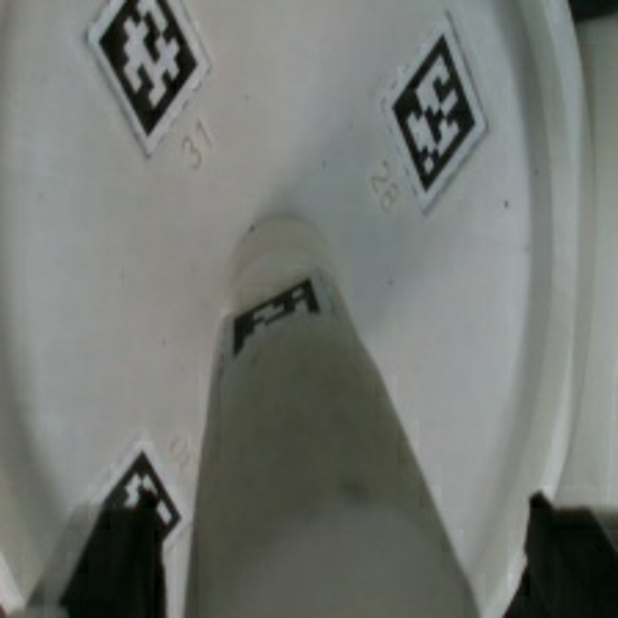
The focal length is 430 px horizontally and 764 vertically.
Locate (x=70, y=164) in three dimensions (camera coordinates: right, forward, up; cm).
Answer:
(-7.4, 13.4, 2.4)

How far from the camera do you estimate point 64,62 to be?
0.423 ft

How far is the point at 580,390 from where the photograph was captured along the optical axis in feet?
0.49

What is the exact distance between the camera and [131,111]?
0.437 ft

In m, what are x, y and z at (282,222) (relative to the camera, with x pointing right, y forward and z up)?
(-0.010, 0.140, 0.015)

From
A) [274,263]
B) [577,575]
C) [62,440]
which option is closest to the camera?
[577,575]

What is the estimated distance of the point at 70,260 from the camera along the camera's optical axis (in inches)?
5.44

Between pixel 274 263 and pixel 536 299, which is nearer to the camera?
pixel 274 263

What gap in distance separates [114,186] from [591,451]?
16.5 centimetres

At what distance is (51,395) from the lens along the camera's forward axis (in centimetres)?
14.5

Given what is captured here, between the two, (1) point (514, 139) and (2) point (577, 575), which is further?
(1) point (514, 139)

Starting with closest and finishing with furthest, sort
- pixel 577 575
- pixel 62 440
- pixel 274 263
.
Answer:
pixel 577 575
pixel 274 263
pixel 62 440

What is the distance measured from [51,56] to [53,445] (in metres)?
0.07

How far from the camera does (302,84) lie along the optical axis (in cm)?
13.6

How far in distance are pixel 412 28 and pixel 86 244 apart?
0.358ft

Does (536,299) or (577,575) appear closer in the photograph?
(577,575)

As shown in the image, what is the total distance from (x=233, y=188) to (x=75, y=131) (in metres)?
0.05

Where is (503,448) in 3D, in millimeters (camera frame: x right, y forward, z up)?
(71, 163, -30)

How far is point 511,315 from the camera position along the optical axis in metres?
0.15

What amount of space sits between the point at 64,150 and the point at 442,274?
0.404ft

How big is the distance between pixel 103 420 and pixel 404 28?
0.12m

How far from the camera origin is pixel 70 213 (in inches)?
5.35

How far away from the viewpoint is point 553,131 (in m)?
0.14
